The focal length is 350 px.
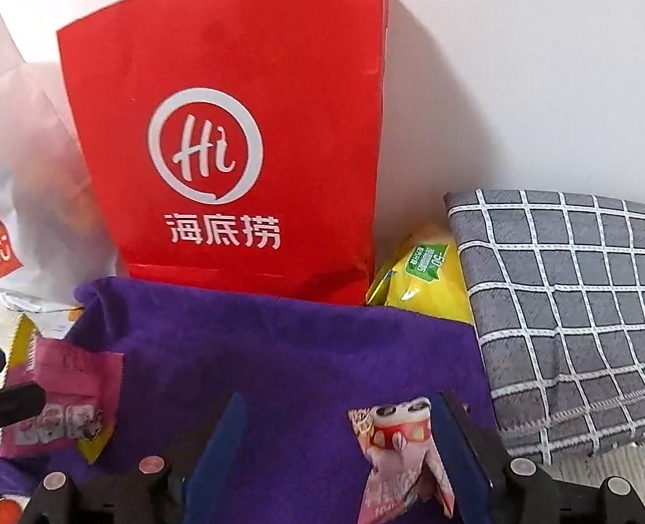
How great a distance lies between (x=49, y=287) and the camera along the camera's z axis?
0.921 ft

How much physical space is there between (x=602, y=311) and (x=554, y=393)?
0.11m

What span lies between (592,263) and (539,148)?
0.12 m

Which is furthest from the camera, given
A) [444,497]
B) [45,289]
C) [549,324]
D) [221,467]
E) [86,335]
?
[45,289]

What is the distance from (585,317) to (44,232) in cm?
47.8

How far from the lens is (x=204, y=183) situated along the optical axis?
231mm

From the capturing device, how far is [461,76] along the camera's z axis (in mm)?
259

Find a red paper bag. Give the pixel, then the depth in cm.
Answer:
(239, 116), 19.8 cm

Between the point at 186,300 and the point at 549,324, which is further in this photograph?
the point at 186,300

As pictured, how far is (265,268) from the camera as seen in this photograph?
0.881ft

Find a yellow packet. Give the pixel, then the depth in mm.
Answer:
[422,277], 271 mm

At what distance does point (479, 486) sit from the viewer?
0.06 m

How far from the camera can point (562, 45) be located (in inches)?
8.50

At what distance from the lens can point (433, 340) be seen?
24.2cm

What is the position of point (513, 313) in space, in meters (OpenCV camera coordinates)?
(0.138, 0.034, 0.225)

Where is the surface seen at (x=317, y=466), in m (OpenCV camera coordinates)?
(-0.004, 0.127, 0.194)

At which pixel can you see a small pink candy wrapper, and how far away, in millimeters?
(399, 466), 150 millimeters

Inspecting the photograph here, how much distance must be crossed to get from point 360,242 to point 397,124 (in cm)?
12.6

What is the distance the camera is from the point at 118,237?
27.7 cm

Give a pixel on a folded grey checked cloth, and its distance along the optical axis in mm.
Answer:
(589, 317), 231 mm

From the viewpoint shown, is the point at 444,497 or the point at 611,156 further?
the point at 611,156
